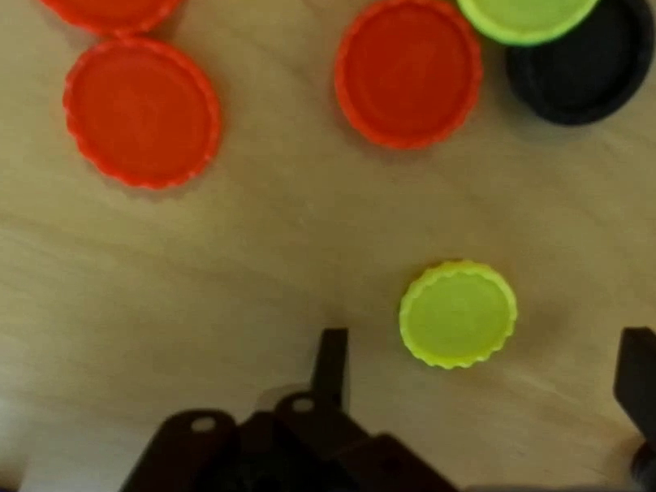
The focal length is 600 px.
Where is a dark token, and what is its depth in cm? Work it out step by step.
Location: (584, 63)
Opposite edges: (523, 102), (655, 23)
Size in the image = √((655 - 523)² + (102 - 23)²) = 154 px
Actual size ≈ 3.1 cm
Depth = focal length · actual size / size in the image = 600 · 3.1 / 154 = 12.1 cm
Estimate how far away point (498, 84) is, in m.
0.13
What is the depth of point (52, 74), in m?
0.12
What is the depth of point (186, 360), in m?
0.16
